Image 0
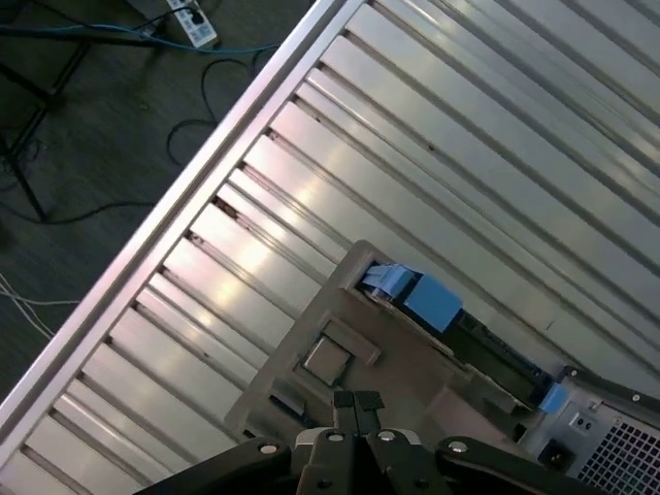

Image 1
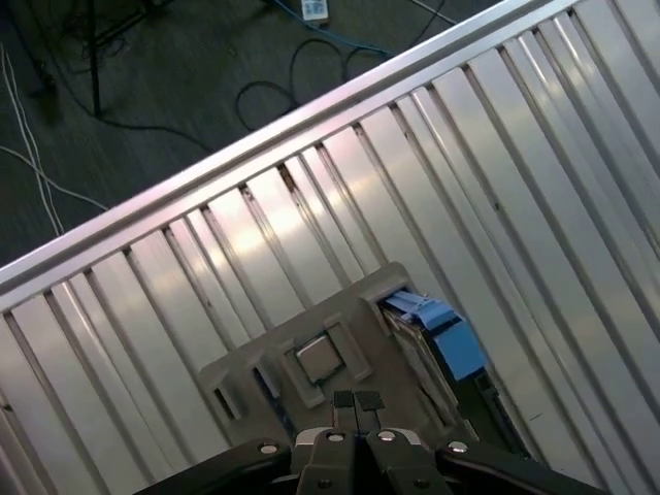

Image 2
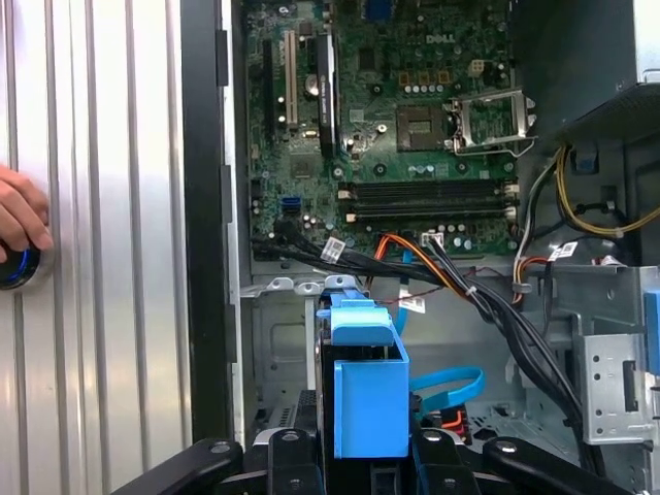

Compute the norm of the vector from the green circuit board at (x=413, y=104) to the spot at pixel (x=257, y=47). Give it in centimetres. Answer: 15.4
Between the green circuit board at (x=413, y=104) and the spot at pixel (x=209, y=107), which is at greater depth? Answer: green circuit board at (x=413, y=104)
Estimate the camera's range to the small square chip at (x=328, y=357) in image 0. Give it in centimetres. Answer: 35.7
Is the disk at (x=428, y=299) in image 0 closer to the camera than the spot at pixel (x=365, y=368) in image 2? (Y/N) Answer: N.
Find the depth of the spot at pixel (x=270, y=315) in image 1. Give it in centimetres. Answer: 37.3
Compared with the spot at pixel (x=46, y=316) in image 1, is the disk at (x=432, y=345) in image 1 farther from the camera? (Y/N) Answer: N.
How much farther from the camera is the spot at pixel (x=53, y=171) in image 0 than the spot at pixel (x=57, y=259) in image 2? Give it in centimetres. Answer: 80.2
